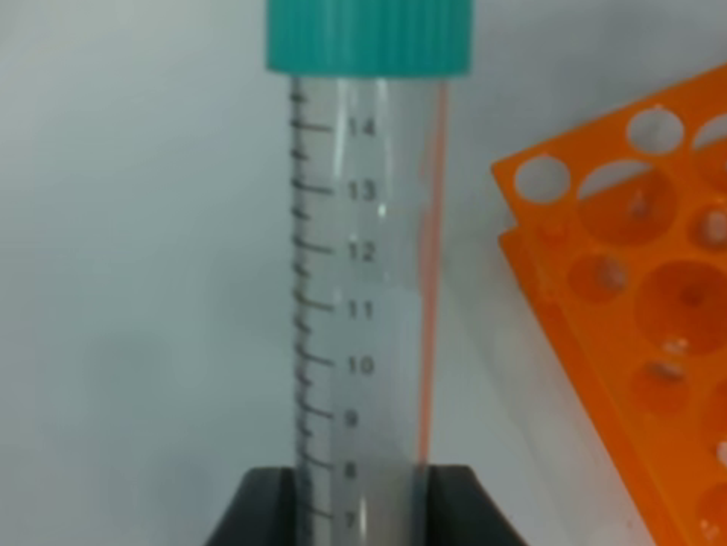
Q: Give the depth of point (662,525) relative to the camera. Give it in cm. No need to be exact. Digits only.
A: 27
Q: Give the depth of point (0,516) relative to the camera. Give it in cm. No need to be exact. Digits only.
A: 34
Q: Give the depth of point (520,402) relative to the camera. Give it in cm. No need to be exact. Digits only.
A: 32
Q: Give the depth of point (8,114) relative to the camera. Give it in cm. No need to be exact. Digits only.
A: 40
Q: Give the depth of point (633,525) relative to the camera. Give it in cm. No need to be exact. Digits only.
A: 30
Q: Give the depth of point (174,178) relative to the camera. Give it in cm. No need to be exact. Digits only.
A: 38
